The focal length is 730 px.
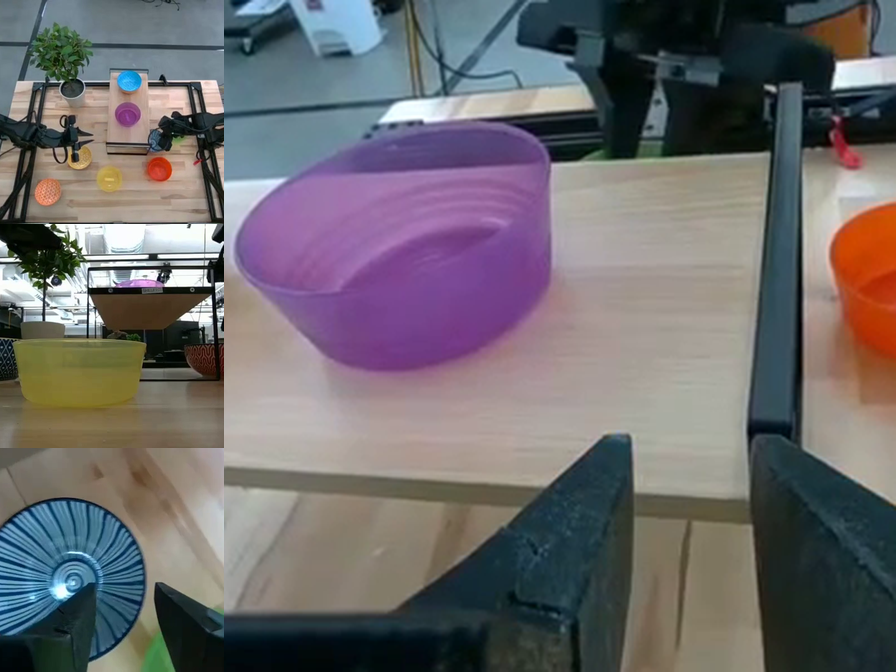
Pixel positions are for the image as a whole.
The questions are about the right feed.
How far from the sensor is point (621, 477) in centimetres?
8.8

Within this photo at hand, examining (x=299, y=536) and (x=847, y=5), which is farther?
(x=847, y=5)

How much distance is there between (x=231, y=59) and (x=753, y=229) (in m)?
4.41

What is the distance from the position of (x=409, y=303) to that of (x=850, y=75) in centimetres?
60.9

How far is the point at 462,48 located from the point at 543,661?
3612mm

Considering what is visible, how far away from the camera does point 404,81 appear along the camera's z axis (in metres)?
3.36

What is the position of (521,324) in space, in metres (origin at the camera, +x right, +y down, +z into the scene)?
(-0.014, -0.005, 0.274)

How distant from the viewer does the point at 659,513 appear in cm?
20.6

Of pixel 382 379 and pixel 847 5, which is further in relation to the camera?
pixel 847 5

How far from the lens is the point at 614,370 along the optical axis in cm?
24.4

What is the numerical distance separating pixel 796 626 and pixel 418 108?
0.83 m

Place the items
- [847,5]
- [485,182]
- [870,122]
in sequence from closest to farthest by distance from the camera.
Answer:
[485,182] → [870,122] → [847,5]

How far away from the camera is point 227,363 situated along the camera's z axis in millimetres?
294

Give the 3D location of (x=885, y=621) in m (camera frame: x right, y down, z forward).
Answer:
(0.028, 0.025, 0.060)

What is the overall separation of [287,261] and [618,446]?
0.751 feet

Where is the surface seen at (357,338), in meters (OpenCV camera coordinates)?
(-0.069, 0.001, 0.256)

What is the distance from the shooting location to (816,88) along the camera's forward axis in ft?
1.24

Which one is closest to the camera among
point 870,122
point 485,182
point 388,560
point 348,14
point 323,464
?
point 323,464

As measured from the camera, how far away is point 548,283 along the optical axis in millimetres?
285

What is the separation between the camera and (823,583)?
7.4cm

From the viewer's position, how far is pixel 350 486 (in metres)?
0.24

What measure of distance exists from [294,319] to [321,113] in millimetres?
3281

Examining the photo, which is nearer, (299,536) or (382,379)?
(382,379)
